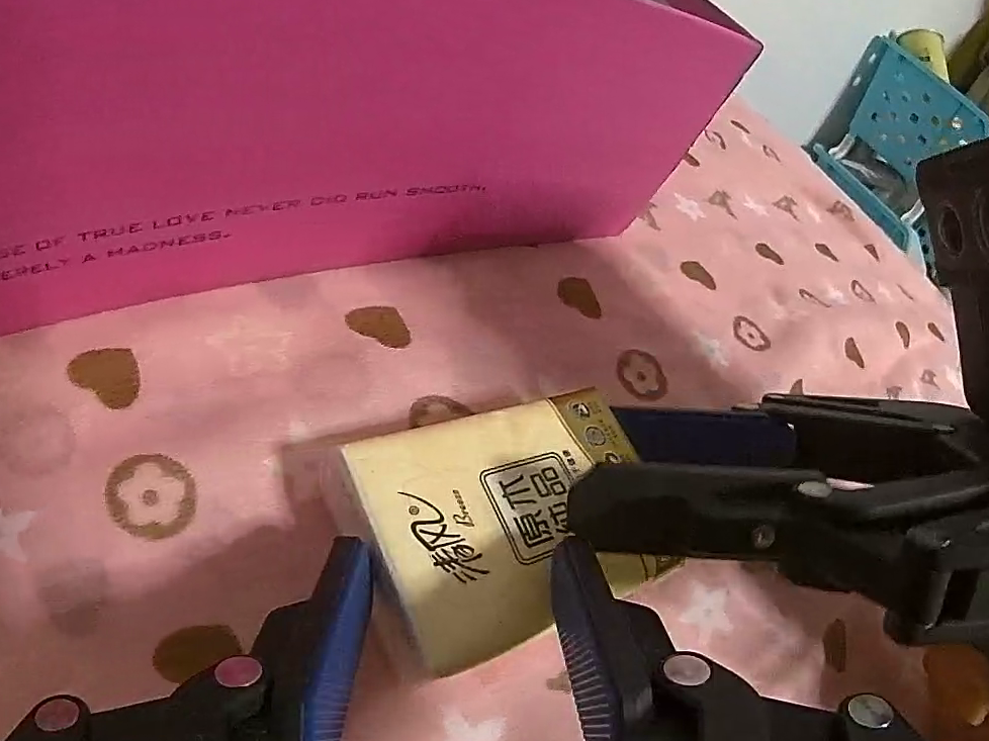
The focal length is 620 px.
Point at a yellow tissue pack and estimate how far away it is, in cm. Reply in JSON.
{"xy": [463, 544], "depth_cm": 12.2}
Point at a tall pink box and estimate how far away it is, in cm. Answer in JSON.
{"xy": [220, 140], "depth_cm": 12.6}
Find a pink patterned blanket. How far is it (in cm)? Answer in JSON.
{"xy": [59, 493], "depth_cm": 11.9}
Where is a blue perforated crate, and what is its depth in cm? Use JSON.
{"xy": [908, 119], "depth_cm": 65.7}
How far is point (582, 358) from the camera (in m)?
0.203
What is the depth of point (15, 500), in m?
0.113
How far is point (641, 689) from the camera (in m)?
0.075
